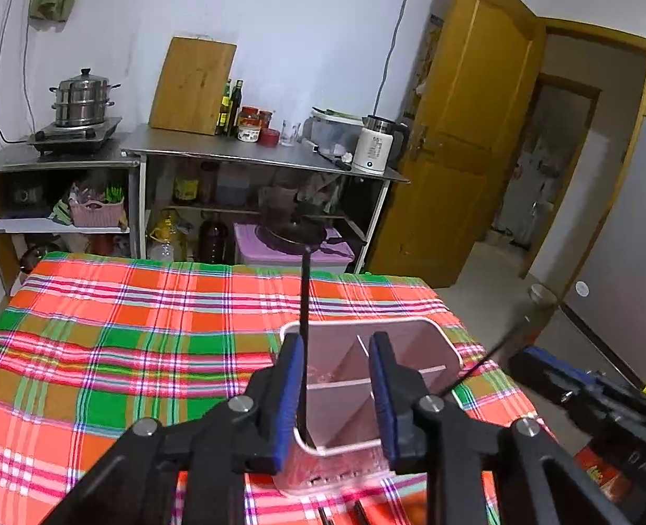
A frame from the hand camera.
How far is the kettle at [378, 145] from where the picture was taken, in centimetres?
Approximately 125.1cm

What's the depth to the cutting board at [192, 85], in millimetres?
Approximately 1198mm

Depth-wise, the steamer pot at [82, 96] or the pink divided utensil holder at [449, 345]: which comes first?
The pink divided utensil holder

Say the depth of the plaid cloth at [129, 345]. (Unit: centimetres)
Approximately 32.6cm

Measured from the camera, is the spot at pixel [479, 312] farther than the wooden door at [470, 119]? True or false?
True

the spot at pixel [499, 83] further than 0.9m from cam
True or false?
True

